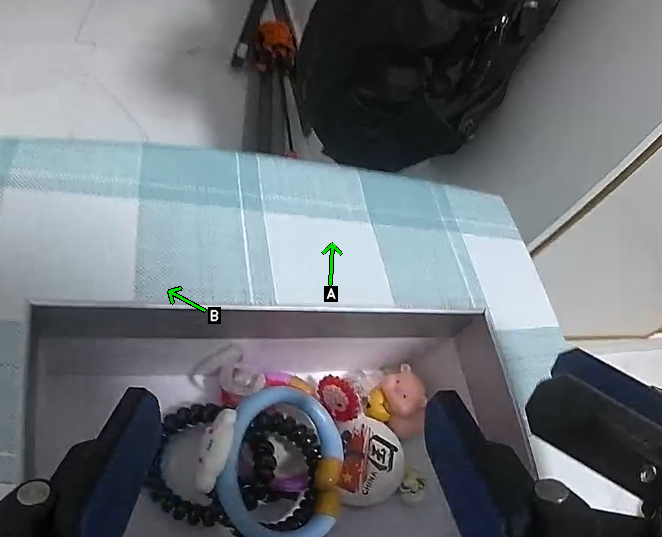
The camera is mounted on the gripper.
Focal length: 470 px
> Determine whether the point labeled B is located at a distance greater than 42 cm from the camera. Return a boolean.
False
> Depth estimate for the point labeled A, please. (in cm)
27.1 cm.
